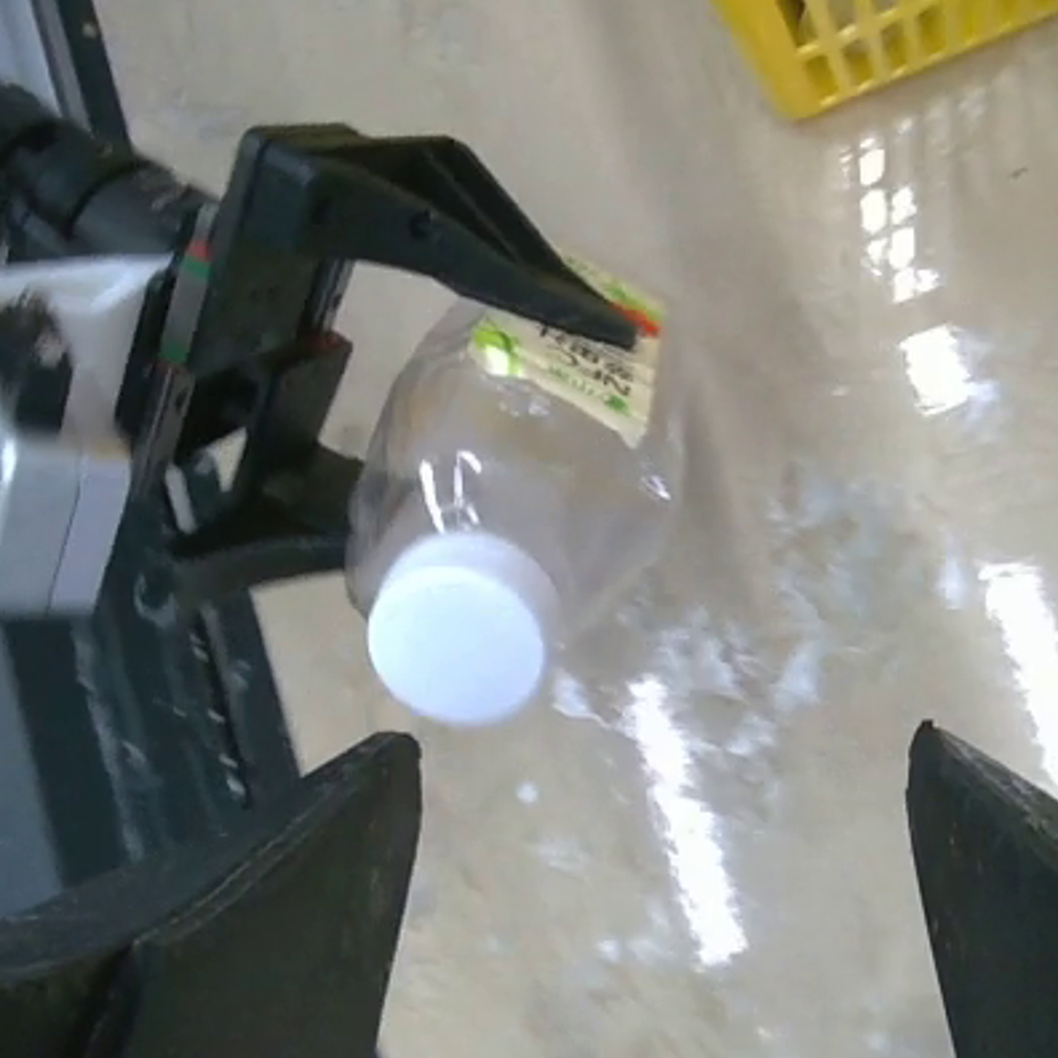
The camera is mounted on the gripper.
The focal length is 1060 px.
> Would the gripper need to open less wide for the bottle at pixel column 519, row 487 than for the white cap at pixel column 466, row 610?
no
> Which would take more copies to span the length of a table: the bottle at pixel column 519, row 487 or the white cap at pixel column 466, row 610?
the white cap
